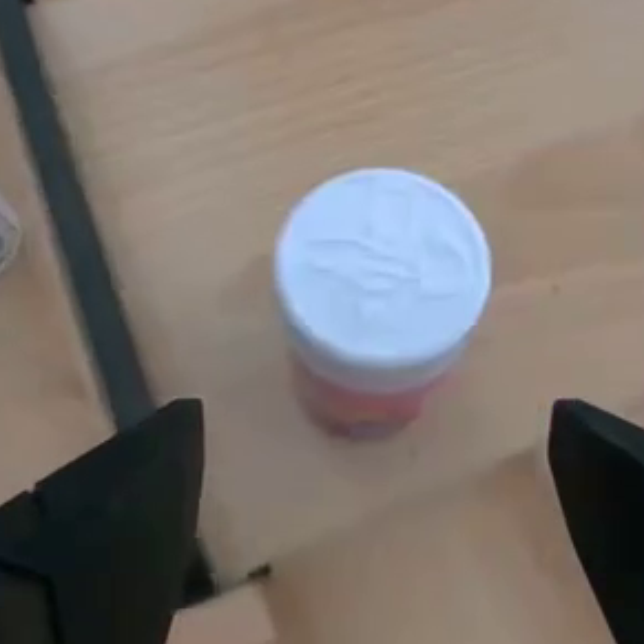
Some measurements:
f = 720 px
Wider than 2 cm? I mean the white cap at x=379, y=251.
(a) No (b) Yes
Answer: b
The white cap at x=379, y=251 is how far from the camera?
(a) 27 cm (b) 56 cm (c) 13 cm (d) 6 cm
Answer: c
